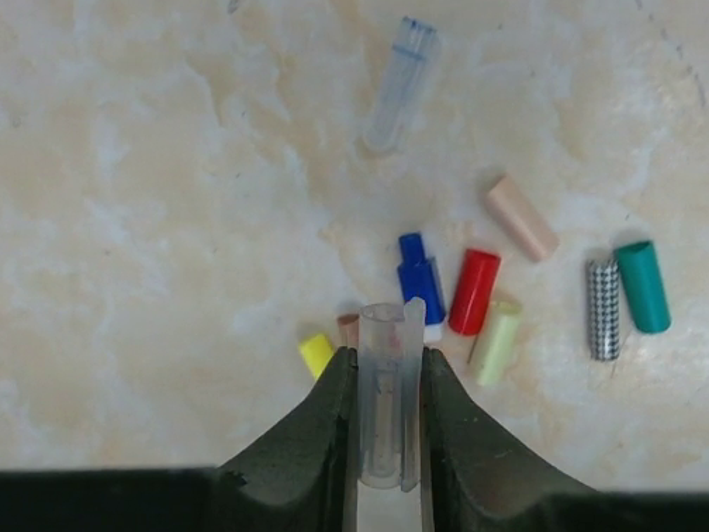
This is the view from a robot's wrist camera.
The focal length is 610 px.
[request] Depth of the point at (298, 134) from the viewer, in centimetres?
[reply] 22.6
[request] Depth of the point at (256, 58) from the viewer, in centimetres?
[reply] 22.2
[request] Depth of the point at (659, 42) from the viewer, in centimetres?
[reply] 18.4
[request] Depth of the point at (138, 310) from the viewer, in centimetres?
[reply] 26.9
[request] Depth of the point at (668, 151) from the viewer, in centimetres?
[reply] 19.1
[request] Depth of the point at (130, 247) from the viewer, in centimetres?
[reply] 26.1
